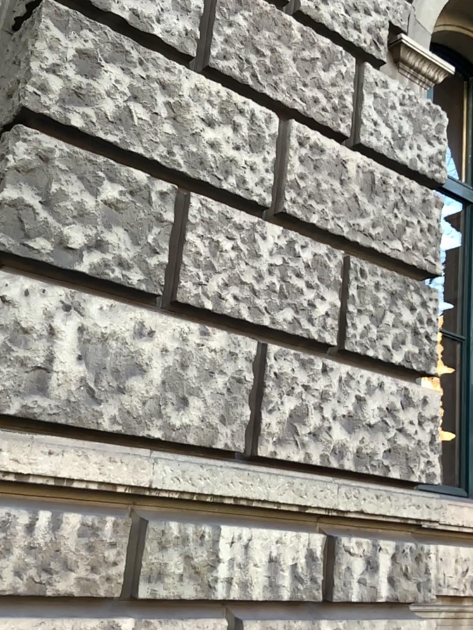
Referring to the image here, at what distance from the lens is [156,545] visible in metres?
2.48

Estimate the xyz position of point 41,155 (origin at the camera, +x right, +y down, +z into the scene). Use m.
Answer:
(-0.67, -0.55, 2.47)

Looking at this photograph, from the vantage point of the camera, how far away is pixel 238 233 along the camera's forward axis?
291 centimetres

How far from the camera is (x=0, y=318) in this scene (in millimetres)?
2278

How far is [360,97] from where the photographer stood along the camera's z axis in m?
3.49

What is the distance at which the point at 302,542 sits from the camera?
9.41ft

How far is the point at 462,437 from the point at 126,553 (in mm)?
2781

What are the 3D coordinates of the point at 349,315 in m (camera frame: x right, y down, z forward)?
(0.51, 0.00, 3.22)

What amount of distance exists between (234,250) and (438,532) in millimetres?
1753

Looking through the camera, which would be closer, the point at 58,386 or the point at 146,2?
the point at 58,386

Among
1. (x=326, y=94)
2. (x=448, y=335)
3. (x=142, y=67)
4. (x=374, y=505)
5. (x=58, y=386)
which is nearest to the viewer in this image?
(x=58, y=386)

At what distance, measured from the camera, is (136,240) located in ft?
8.55

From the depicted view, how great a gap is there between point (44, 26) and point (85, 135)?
0.42 metres

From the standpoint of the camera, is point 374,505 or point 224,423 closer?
point 224,423

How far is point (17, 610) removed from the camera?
2203 millimetres

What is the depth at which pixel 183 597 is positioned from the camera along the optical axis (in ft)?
8.38

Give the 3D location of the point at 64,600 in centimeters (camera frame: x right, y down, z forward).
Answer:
(-53, 89, 230)

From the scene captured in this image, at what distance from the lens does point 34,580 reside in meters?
2.22

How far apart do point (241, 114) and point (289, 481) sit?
4.98 ft

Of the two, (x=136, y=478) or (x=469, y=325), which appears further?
(x=469, y=325)

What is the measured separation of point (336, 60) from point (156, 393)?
189 cm

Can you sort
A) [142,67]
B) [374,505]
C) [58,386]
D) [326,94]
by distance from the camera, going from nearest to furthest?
1. [58,386]
2. [142,67]
3. [374,505]
4. [326,94]

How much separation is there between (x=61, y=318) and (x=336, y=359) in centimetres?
127
